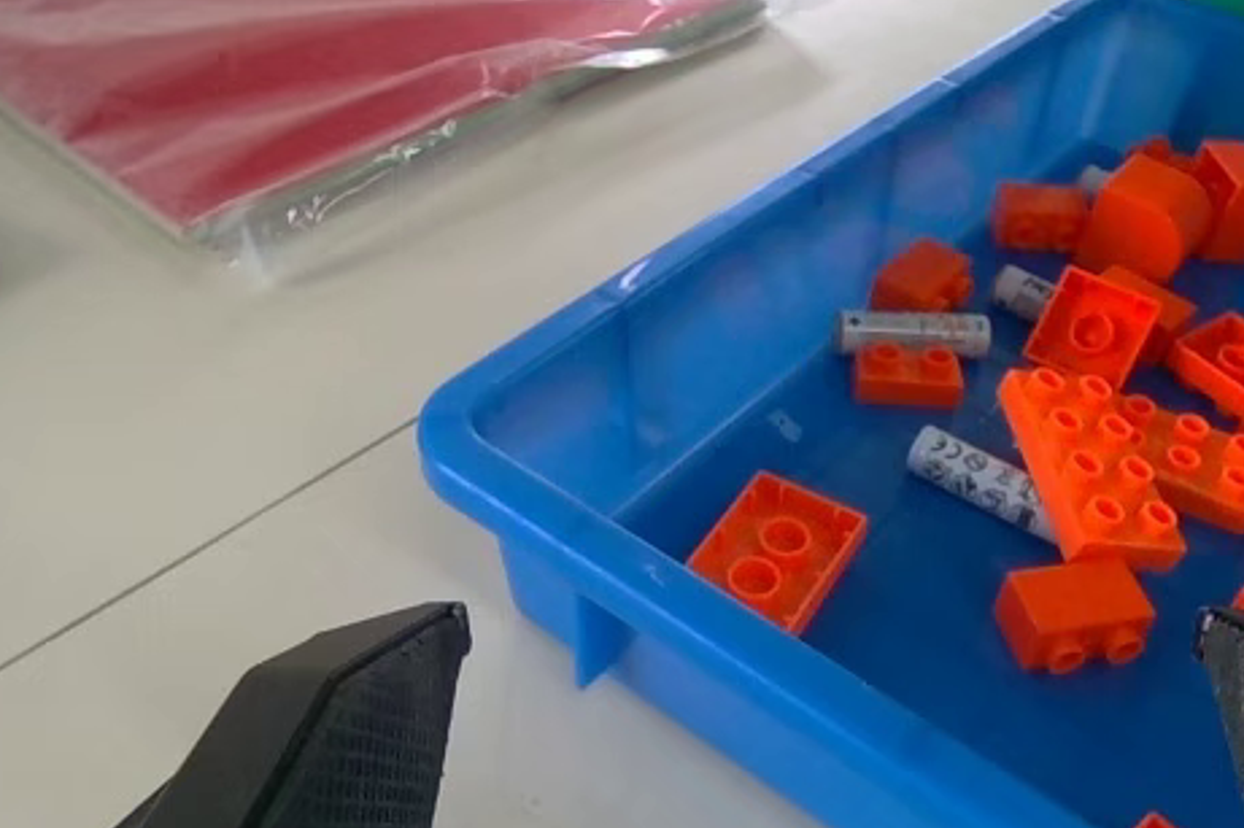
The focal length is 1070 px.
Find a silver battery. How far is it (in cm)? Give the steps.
Pixel: (962, 333)
Endpoints: (837, 332), (991, 336)
Span in the image = sqrt((991 - 837)**2 + (336 - 332)**2) = 154 px
Physical span ~ 4.5 cm
Depth = focal length * physical span / span in the image = 1070 * 4.5 / 154 = 31.3 cm
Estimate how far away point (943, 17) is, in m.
0.499
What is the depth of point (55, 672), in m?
0.221
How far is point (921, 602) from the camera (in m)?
0.255
